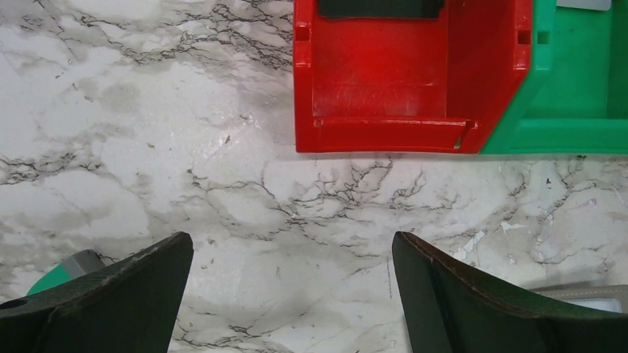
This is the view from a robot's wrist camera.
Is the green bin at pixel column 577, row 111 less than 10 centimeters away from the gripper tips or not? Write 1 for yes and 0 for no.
0
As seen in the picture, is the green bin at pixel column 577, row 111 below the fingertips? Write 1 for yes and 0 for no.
0
